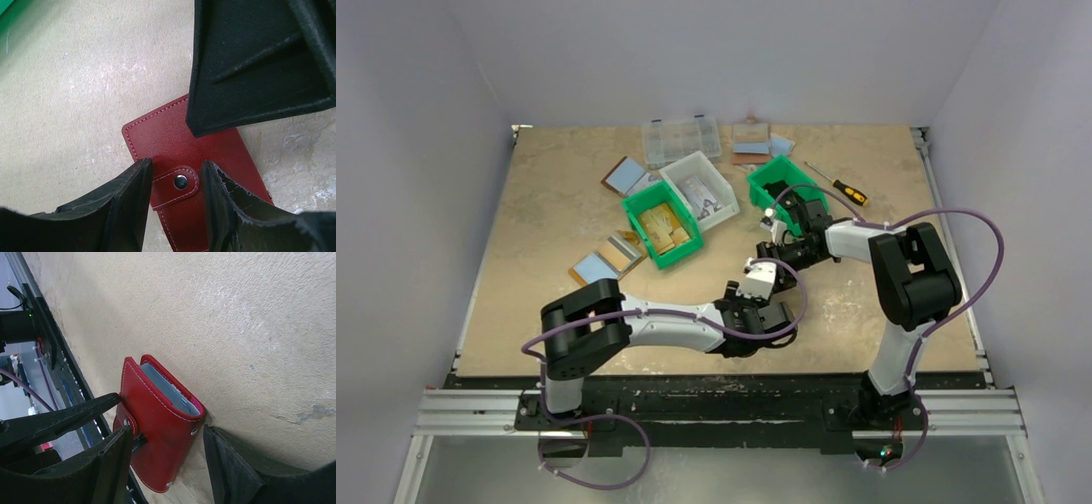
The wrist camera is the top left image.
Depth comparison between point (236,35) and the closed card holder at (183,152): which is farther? the closed card holder at (183,152)
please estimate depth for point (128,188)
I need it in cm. 9.6 cm
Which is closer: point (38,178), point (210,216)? point (210,216)
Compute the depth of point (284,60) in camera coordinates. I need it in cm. 7.5 cm
